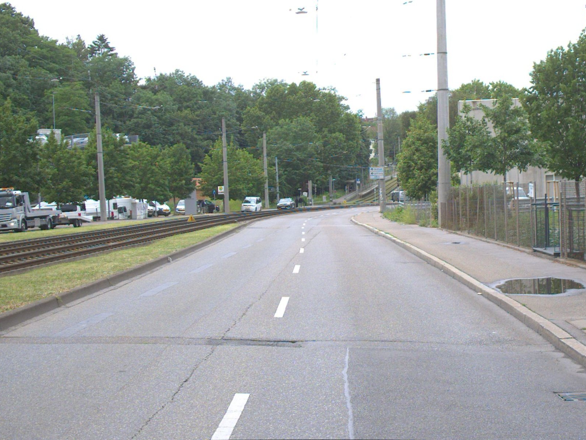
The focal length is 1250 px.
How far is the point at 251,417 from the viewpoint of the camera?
349 inches

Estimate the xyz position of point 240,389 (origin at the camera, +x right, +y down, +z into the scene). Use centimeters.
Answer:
(-42, 135, 1009)

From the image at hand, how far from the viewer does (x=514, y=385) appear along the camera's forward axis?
34.7ft

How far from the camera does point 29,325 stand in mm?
14959

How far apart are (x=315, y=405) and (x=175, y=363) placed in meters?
2.44

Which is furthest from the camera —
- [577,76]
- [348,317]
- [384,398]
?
[577,76]

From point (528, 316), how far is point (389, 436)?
8000 mm

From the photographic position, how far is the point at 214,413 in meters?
9.07

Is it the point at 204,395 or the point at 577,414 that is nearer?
the point at 577,414

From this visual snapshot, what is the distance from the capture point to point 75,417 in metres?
8.83

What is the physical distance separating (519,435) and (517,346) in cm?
539

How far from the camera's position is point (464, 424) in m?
8.59

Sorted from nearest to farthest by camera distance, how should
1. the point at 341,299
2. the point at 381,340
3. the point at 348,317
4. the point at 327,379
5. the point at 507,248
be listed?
the point at 327,379, the point at 381,340, the point at 348,317, the point at 341,299, the point at 507,248

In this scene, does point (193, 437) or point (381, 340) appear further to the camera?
point (381, 340)

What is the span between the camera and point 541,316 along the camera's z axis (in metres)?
15.4

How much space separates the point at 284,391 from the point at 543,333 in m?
5.15

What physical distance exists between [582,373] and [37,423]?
5179 mm

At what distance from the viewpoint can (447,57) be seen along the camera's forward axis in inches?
2213

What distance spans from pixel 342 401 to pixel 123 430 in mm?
2040

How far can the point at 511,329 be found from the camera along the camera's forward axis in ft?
49.1

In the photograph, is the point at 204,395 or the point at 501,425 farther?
the point at 204,395

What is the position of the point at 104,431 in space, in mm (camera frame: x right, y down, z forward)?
(-1242, 1380, 8295)

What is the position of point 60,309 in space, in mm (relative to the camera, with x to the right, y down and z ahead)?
(-3054, 1166, 16542)
